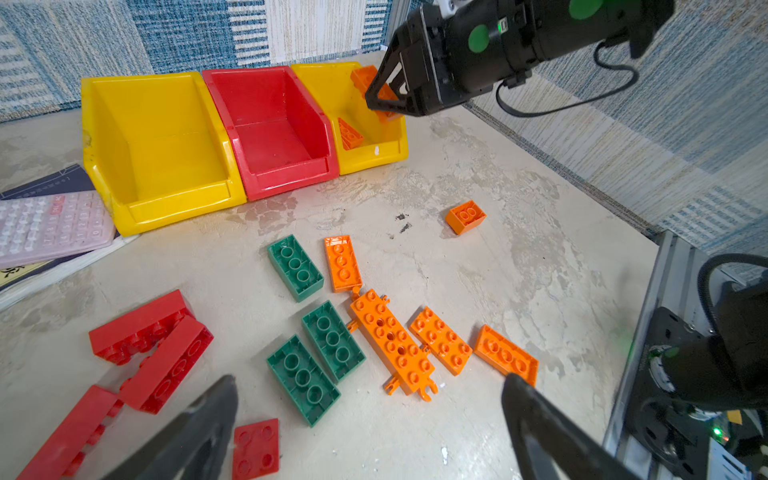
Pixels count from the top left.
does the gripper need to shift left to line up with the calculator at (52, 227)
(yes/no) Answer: yes
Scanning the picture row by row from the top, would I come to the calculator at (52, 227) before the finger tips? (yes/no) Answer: yes
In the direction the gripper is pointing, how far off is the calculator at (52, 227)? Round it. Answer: about 0.17 meters
